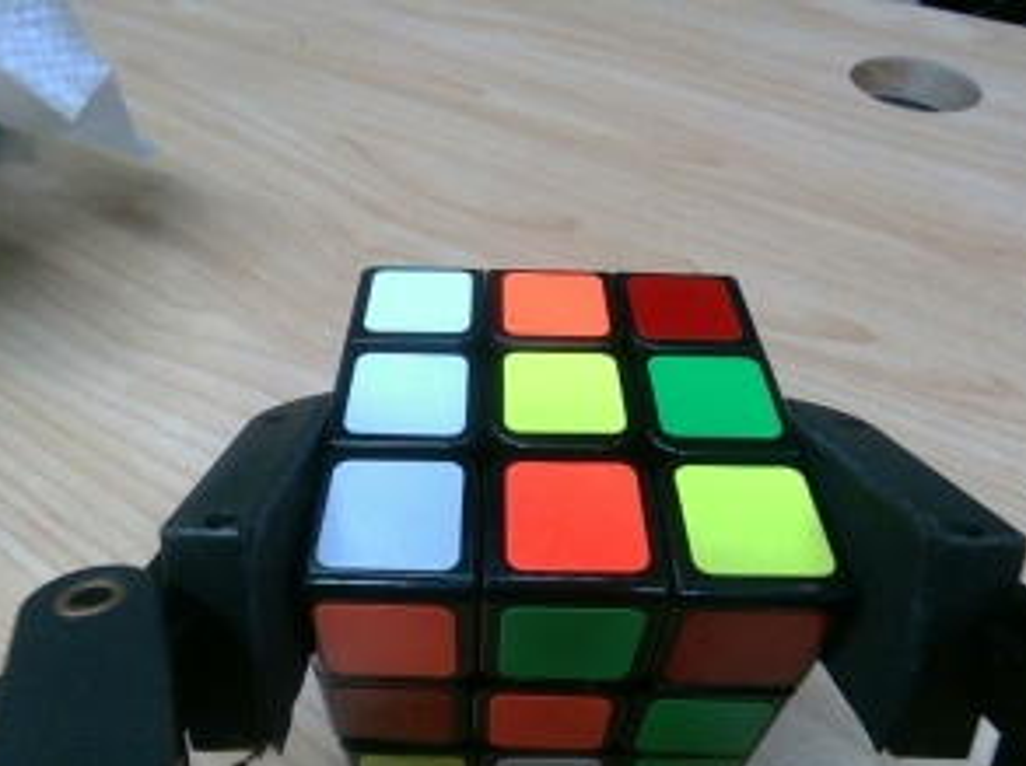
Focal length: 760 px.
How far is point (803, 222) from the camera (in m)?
0.241
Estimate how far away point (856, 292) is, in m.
0.218
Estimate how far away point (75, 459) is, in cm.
17.8
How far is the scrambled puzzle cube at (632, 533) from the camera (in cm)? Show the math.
Real size ≈ 4.8 cm
Opposite edges: (316, 533), (828, 533)
Apparent size = 828 − 316 = 512 px
Depth = focal length × real size ÷ apparent size = 760 × 4.8 ÷ 512 = 7.1 cm
